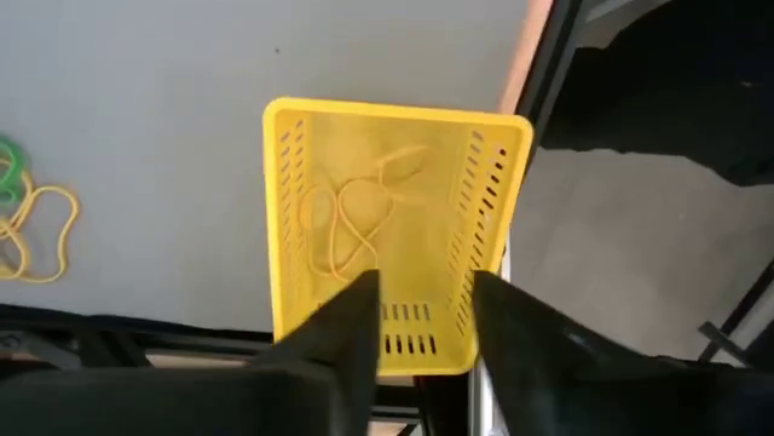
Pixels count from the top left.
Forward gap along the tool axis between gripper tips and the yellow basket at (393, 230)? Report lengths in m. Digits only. 0.132
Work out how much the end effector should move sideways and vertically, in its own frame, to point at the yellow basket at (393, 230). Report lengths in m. left by 0.009 / down by 0.033
